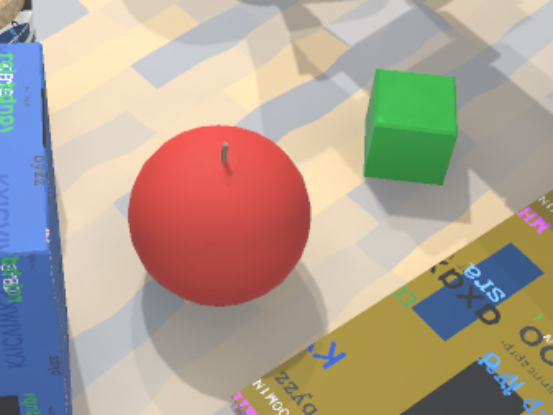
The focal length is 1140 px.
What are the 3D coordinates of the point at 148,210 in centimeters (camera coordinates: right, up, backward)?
(-5.5, -0.1, -48.8)

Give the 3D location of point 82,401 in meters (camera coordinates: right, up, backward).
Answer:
(-0.084, -0.084, -0.494)

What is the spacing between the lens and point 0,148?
1.174ft

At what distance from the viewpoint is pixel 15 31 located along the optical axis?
504 millimetres

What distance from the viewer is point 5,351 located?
1.221 ft

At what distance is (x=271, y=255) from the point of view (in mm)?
487

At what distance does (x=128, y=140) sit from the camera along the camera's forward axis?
0.591 meters

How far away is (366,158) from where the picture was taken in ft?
1.906

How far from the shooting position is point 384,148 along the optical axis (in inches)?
22.43

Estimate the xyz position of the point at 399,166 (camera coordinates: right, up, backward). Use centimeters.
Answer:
(6.2, 2.1, -57.9)

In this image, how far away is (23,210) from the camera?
343mm

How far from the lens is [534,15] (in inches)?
26.78
